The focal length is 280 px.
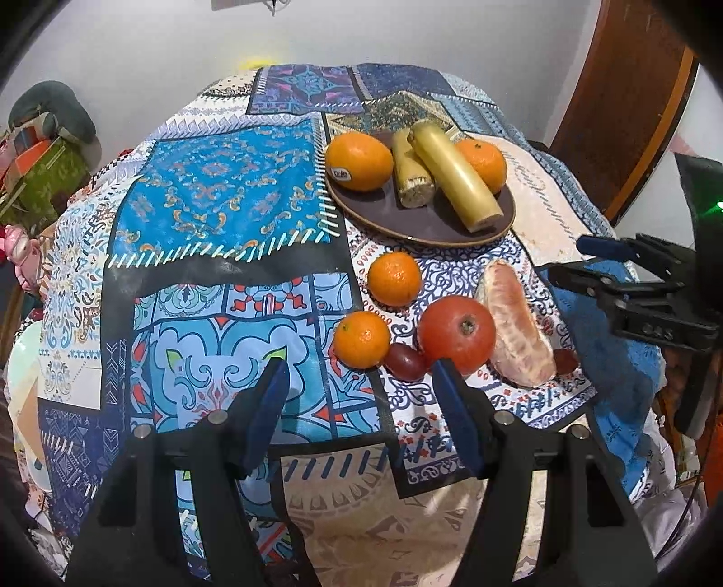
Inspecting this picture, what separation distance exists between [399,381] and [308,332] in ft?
0.213

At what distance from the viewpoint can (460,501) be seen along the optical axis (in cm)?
11.4

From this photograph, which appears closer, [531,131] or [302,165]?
[302,165]

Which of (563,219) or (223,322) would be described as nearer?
(223,322)

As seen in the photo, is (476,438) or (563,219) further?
(563,219)

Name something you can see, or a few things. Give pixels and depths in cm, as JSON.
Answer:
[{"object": "small mandarin", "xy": [362, 339], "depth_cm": 15.1}, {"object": "brown plate", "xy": [362, 212], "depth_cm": 23.1}, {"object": "patchwork tablecloth", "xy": [217, 203], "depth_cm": 22.5}, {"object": "sticker", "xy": [341, 174], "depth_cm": 22.1}]

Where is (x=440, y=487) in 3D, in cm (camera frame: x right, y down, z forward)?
(4.2, 10.8, 12.0)

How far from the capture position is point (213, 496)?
1.74 inches

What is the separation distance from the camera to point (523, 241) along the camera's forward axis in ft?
0.794

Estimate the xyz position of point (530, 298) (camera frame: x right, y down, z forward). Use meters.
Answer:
(0.139, 0.006, 0.202)

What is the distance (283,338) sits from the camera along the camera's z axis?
17.1 cm

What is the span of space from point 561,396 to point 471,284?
0.374 feet

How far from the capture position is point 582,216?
11.86 inches

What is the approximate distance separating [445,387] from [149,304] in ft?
0.693

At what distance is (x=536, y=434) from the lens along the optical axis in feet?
0.213

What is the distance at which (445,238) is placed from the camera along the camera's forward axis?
22.4 cm

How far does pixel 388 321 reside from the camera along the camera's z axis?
0.611ft

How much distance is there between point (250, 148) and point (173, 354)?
26.6cm
